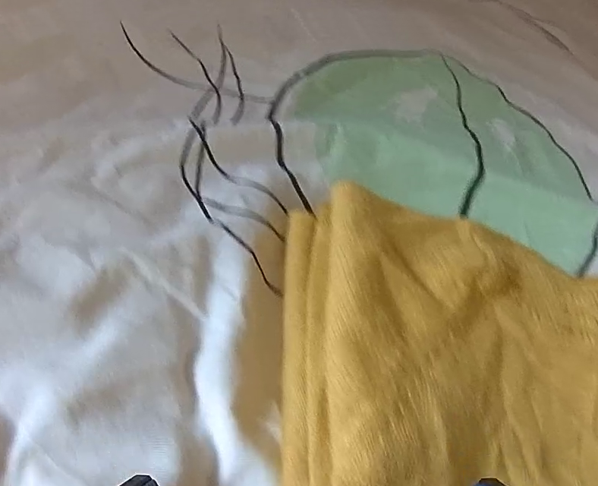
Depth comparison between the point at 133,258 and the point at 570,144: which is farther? the point at 570,144
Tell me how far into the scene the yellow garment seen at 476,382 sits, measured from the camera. roughly 19.6 centimetres
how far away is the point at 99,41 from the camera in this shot roughly 31.5 centimetres
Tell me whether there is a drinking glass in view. No, there isn't.
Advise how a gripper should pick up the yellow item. Pinch the folded layers together firmly and lift slowly so that it stays folded.
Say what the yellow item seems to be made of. It seems to be made of soft woven or knitted fabric.
